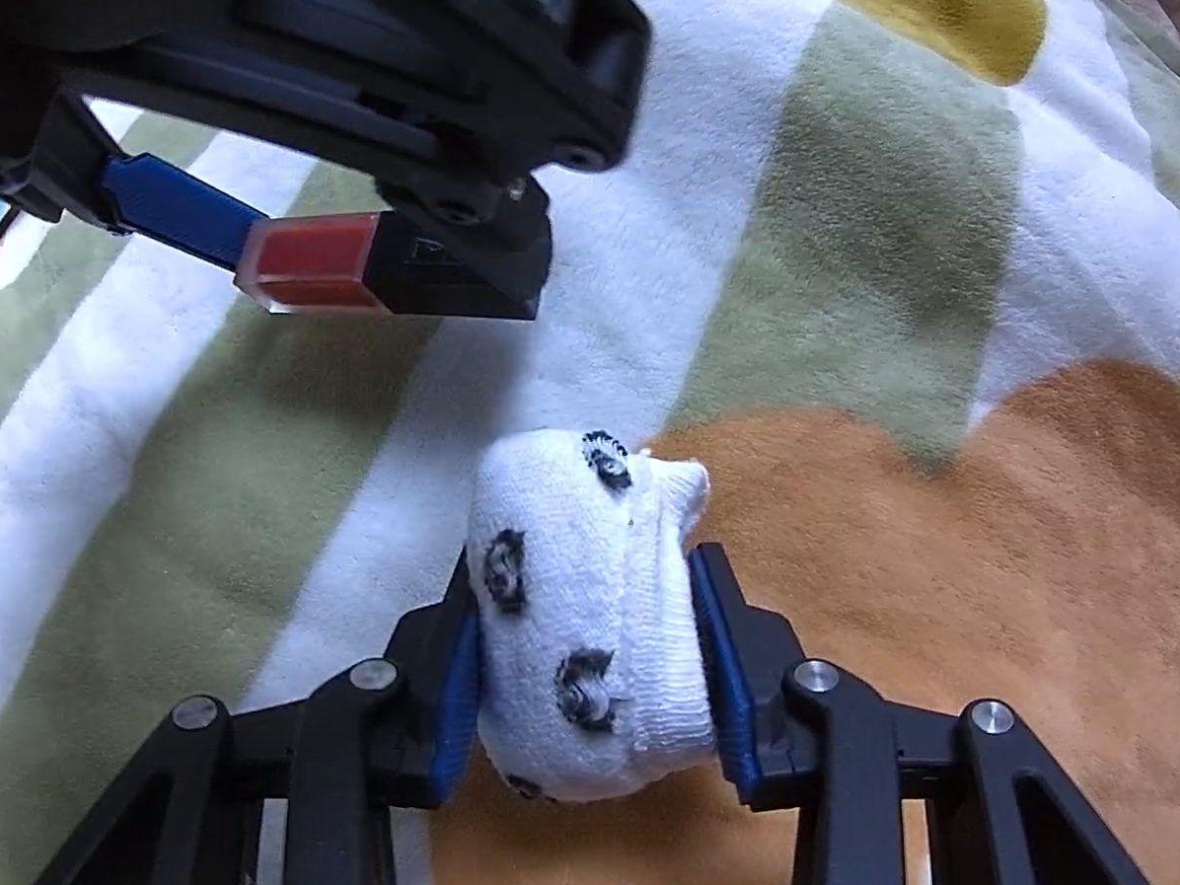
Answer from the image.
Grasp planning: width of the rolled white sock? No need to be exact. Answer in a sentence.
Width-wise, the rolled white sock comes in at 0.03 meters.

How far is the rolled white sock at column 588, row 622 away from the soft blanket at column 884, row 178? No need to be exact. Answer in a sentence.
As the crow flies, the rolled white sock to the soft blanket is 0.14 meters.

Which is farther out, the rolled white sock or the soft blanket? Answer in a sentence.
Of the rolled white sock and the soft blanket, the more distant from the viewpoint is the soft blanket.

